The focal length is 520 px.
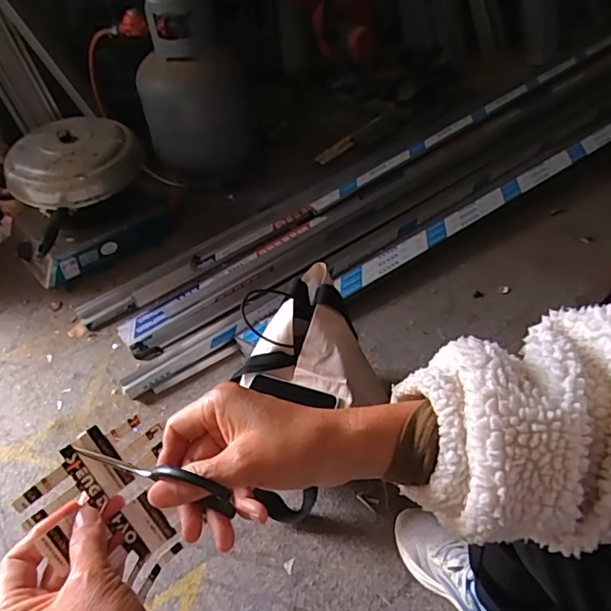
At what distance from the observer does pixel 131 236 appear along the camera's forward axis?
4.570 ft

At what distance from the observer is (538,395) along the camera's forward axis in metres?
0.292

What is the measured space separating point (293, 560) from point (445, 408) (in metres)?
0.602

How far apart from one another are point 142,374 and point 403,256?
0.654 meters

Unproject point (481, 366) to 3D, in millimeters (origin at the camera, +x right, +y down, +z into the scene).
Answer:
(105, 37, 308)

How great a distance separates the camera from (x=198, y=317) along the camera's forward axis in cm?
121.5

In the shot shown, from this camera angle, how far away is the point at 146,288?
1232mm

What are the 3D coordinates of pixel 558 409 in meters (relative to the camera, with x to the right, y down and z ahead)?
(0.141, 0.058, 0.286)

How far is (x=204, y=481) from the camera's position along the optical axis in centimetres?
30.6

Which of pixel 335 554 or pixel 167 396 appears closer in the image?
pixel 335 554

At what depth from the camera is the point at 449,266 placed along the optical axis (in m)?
1.245

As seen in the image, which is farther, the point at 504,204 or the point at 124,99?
the point at 124,99

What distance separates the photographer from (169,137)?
155.5 cm

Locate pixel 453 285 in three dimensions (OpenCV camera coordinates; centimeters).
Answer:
(34.7, -4.5, 122.4)

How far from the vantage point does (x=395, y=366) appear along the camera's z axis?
108.5 cm

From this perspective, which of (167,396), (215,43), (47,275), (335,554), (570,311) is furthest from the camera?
(215,43)

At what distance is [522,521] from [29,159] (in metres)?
1.332

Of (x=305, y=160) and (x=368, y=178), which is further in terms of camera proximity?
(x=305, y=160)

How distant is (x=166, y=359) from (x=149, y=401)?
0.342ft

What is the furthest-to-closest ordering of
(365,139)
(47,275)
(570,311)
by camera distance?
(365,139)
(47,275)
(570,311)

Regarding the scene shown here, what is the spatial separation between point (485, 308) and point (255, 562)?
0.738 meters

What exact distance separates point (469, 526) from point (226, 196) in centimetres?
148.9

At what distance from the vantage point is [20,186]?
49.32 inches
